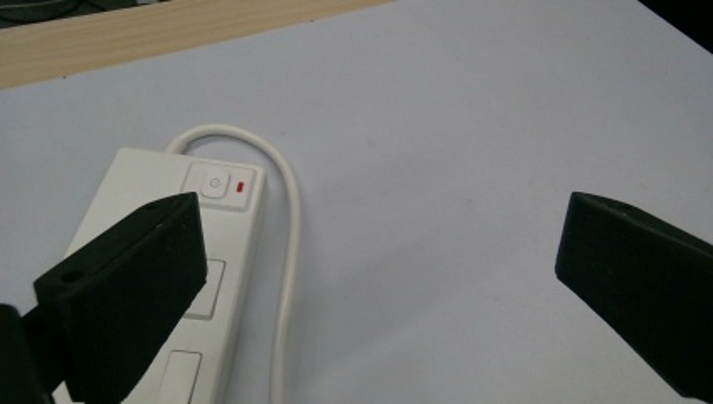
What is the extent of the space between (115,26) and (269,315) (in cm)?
30.1

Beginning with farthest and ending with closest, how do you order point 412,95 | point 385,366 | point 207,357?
point 412,95 > point 385,366 > point 207,357

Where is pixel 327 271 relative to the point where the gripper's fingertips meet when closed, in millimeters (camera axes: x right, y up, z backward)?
(-27, -35, -101)

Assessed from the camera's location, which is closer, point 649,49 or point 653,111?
point 653,111

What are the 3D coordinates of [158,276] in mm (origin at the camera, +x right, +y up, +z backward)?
(-39, -15, -73)

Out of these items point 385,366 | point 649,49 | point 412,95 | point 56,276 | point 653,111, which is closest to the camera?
point 56,276

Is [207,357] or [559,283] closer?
[207,357]

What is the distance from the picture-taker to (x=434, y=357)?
19.7 centimetres

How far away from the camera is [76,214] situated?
211 mm

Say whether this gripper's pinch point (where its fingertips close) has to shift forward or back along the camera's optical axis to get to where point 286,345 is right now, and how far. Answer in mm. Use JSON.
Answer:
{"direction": "forward", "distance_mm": 60}

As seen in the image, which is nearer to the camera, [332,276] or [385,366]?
[385,366]

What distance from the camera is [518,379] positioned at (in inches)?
7.73

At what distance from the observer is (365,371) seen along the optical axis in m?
0.189

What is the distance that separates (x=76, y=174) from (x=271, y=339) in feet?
0.526

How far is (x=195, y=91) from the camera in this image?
27.0cm

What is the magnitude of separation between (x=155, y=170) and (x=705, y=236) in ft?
1.222

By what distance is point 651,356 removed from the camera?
0.070 m

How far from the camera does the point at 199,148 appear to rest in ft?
0.801

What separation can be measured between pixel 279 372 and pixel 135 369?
0.379 ft

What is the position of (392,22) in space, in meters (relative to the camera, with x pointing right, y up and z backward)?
(0.036, 0.169, -0.342)

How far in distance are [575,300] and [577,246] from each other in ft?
0.556

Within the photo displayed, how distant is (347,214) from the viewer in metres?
0.234

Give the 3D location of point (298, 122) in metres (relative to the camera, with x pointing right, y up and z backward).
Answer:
(-0.041, 0.058, -0.268)

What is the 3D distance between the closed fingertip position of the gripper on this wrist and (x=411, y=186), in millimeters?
143

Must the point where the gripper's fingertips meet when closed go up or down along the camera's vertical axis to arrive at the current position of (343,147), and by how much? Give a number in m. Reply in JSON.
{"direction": "up", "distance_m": 0.045}

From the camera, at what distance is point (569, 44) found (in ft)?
1.186

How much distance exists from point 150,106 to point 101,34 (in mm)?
122
